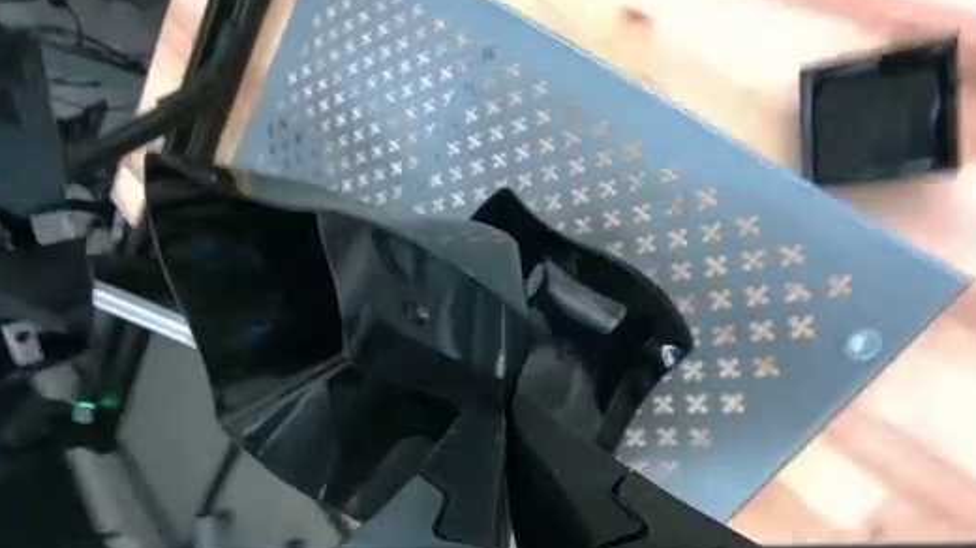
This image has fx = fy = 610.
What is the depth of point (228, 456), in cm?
215.5
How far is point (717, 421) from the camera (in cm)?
20.1
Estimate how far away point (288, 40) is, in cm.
32.8
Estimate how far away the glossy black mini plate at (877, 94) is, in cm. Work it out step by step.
True size ≈ 6.0 cm
Edge pixels: (873, 53), (891, 177)
Apparent size = √((891 − 873)² + (177 − 53)²) = 125 px
Depth = focal length × true size / apparent size = 610 × 6.0 / 125 = 29.3 cm
